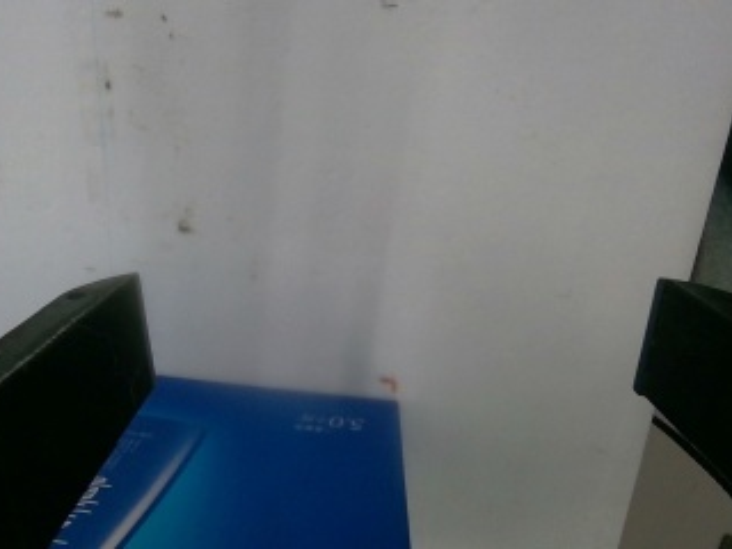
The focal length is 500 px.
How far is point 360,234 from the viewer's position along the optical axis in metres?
0.25

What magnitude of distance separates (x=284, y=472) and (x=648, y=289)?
0.657 feet

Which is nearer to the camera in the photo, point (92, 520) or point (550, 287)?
point (92, 520)

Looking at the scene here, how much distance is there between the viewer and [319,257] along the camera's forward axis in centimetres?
25.4

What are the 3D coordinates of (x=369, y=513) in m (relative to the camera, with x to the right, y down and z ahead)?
(0.001, 0.092, 0.190)

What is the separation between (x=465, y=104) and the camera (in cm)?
23.5

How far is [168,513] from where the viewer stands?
17.7 centimetres

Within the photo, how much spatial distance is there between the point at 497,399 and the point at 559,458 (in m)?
0.05

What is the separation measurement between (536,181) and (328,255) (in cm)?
10.8

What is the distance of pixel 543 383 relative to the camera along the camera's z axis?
27.3cm

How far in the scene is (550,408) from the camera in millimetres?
277

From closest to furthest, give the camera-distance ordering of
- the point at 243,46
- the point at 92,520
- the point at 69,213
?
the point at 92,520 < the point at 243,46 < the point at 69,213

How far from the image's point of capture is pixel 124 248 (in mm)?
254

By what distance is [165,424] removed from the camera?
0.23 metres

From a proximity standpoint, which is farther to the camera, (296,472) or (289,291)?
(289,291)

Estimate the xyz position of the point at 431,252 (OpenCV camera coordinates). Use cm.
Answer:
(3.2, -1.1, 25.4)

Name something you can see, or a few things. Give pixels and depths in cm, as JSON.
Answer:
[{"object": "blue box", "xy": [282, 470], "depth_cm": 20.7}]

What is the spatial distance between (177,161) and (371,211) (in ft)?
0.33
